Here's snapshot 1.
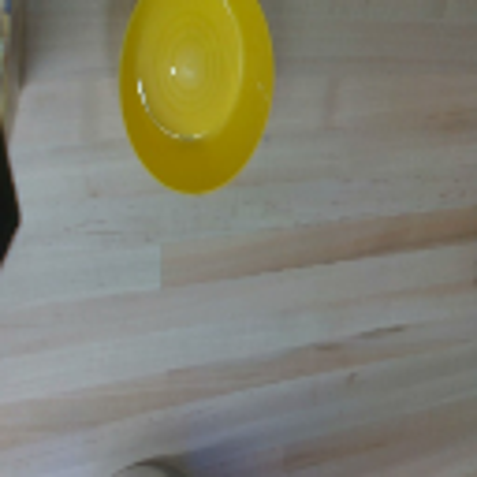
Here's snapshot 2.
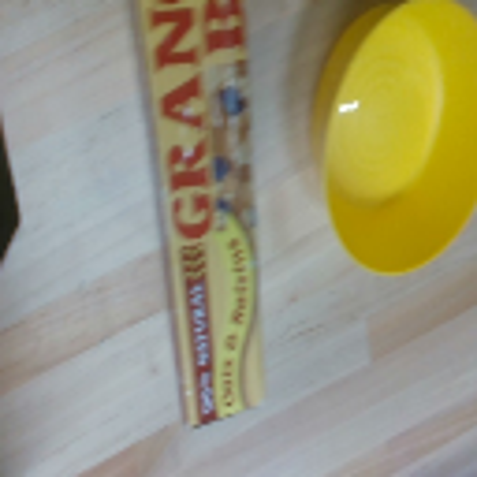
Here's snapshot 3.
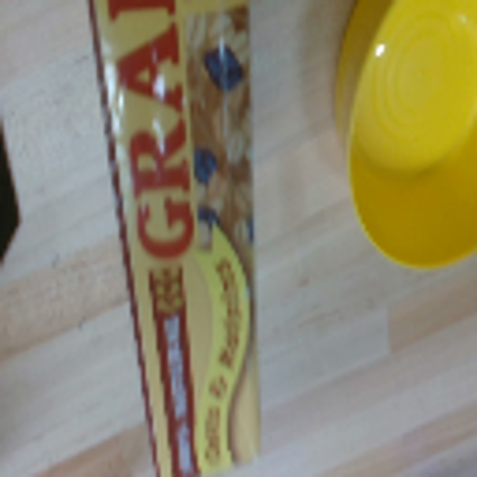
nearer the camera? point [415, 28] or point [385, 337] point [415, 28]
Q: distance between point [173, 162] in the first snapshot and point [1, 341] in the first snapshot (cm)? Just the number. 19.2
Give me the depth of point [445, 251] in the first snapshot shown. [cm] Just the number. 53.0
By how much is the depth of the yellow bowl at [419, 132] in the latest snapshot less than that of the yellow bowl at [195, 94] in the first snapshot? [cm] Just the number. 11.2
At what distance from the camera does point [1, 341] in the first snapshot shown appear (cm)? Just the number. 40.1
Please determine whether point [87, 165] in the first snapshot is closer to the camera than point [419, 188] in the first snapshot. yes
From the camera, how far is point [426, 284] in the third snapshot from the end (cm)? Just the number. 54.0
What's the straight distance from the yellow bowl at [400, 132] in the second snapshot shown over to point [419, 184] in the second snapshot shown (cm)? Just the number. 3.3
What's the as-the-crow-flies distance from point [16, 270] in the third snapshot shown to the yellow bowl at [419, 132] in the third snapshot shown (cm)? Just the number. 23.0
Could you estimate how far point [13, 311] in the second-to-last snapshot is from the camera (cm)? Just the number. 28.7
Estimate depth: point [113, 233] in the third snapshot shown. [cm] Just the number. 25.2
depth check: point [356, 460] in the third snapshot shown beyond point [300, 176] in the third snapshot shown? yes
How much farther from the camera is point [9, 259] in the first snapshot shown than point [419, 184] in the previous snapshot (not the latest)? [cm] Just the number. 5.3
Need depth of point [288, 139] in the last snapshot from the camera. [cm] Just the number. 25.3
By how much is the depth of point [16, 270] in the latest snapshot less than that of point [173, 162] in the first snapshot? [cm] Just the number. 12.0
